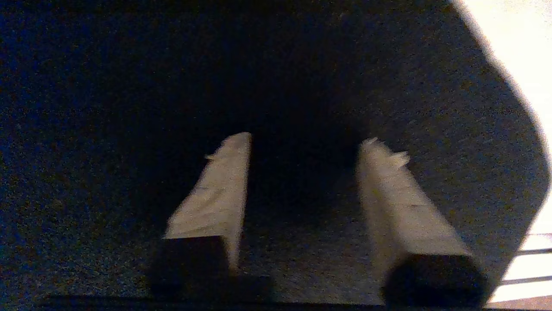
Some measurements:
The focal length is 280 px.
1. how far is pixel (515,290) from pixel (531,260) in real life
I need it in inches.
approx 2 inches
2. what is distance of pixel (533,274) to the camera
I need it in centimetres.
38 centimetres.
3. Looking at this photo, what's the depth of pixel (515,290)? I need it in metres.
That's 0.37 metres.
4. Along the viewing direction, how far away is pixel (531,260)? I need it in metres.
The depth is 0.38 metres.
